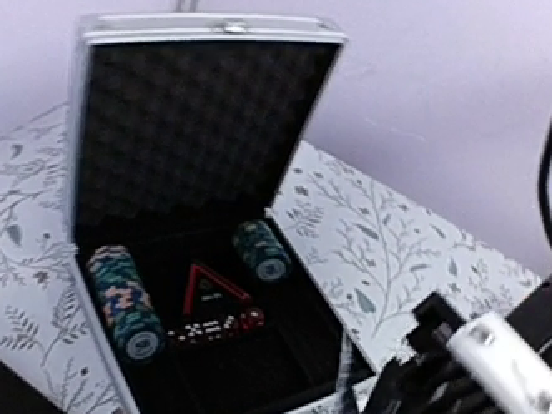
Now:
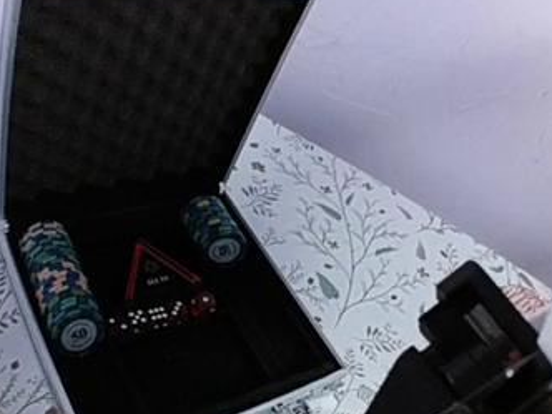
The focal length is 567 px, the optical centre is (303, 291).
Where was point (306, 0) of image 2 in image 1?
[337, 46]
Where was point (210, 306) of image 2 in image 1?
[258, 320]
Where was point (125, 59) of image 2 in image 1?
[180, 103]
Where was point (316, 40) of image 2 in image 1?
[354, 70]
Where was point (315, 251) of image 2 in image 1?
[353, 269]
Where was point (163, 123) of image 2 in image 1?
[215, 157]
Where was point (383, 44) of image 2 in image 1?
[415, 72]
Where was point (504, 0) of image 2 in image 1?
[527, 29]
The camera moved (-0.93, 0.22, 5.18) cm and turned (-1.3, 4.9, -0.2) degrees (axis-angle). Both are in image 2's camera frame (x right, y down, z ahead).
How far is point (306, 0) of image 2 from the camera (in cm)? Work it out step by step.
Match in image 1: (337, 46)
Lens distortion: too large to triangulate
Depth: about 36.2 cm
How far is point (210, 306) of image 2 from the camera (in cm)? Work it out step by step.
Match in image 1: (258, 320)
Lens distortion: small
With the camera's turn undone = (258, 320) rotated by (1.3, -4.9, 0.2) degrees = (209, 307)
Shift in x = 209 - 210 = -1 px, too small to triangulate
Depth: about 42.8 cm
